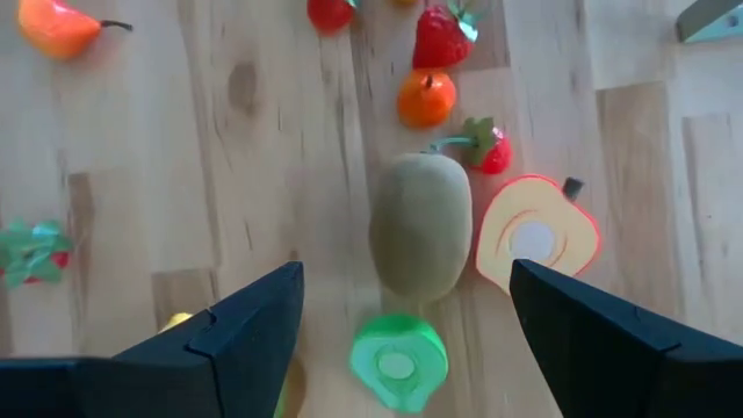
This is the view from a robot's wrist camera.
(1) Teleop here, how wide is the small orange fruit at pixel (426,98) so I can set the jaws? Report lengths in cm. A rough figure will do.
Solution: To grasp the small orange fruit at pixel (426,98), the gripper must open about 3 cm.
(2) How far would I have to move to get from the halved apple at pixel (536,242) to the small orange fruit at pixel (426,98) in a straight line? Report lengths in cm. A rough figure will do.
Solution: The actual distance between the halved apple at pixel (536,242) and the small orange fruit at pixel (426,98) is close to 9 cm.
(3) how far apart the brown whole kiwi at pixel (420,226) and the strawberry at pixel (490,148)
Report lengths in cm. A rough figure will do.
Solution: The distance from the brown whole kiwi at pixel (420,226) to the strawberry at pixel (490,148) is 6 cm.
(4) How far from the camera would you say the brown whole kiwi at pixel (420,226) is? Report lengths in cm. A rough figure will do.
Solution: The estimated depth of the brown whole kiwi at pixel (420,226) from the camera is 17 cm.
